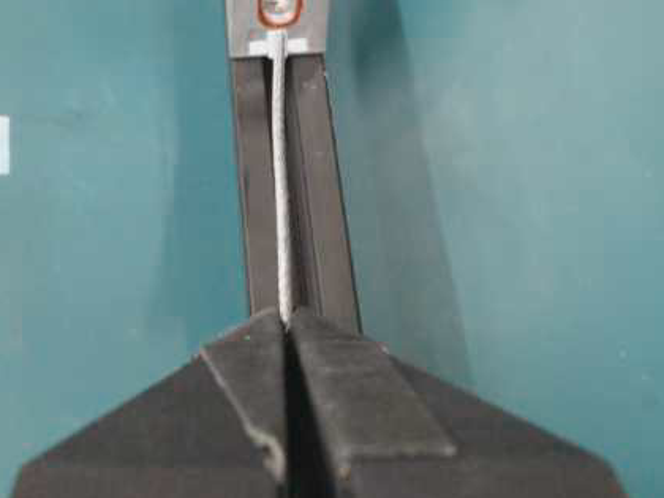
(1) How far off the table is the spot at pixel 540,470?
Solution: 132 mm
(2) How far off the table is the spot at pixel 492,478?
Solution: 132 mm
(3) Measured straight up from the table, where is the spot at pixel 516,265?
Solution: 0 mm
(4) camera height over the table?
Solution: 199 mm
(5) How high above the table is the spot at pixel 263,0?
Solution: 52 mm
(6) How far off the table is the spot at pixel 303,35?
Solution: 41 mm
